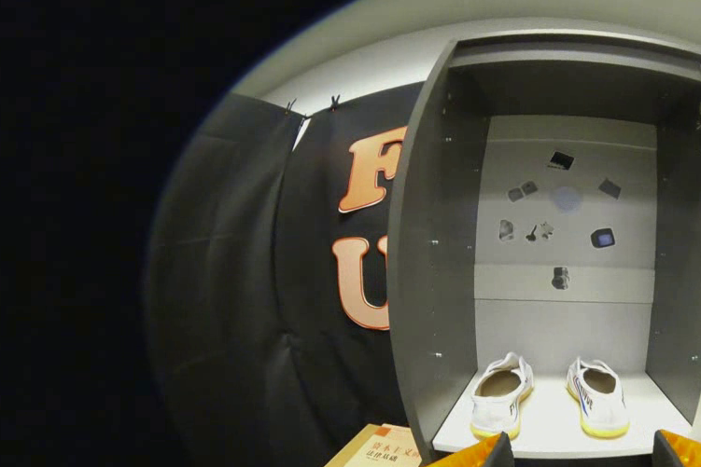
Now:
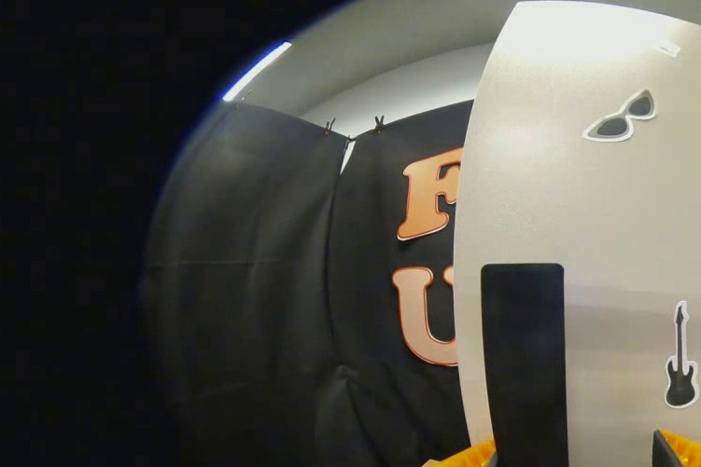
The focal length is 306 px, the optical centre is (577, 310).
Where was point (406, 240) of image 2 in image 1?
[346, 213]
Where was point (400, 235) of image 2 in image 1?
[341, 208]
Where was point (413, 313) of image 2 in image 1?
[350, 280]
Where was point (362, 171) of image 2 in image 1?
[312, 147]
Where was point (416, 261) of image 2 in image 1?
[354, 232]
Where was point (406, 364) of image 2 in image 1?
[345, 331]
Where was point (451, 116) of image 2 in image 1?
[399, 97]
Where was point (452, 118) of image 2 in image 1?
[399, 99]
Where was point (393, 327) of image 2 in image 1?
[332, 295]
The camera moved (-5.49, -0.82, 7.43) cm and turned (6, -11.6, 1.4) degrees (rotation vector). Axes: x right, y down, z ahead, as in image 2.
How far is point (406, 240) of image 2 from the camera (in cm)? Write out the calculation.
In image 1: (346, 213)
Lens distortion: too large to triangulate
Depth by eye ≈ 71.1 cm
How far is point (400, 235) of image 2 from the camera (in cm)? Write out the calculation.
In image 1: (341, 208)
Lens distortion: too large to triangulate
Depth by eye ≈ 71.4 cm
